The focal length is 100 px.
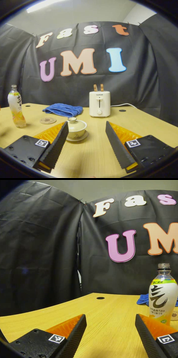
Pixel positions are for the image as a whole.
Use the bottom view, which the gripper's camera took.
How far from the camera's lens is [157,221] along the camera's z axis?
1.856 feet

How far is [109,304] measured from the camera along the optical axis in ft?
1.698

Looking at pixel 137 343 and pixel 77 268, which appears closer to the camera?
pixel 137 343

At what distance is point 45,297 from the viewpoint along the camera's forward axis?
0.712m

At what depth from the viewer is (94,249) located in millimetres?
906

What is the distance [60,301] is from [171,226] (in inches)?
46.99

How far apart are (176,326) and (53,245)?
3.204 ft

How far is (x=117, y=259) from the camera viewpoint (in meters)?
0.797

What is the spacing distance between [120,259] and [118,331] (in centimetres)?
65.9

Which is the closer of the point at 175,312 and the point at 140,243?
the point at 175,312

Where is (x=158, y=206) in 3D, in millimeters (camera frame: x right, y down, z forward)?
(577, -694, 531)

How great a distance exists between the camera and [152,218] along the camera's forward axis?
1.933ft

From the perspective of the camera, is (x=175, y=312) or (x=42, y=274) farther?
(x=42, y=274)

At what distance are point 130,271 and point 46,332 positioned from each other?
75.8 centimetres

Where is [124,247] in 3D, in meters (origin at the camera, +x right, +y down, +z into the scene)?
(0.298, -0.211, 0.769)

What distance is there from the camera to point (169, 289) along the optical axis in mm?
141

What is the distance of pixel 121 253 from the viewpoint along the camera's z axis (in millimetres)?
783
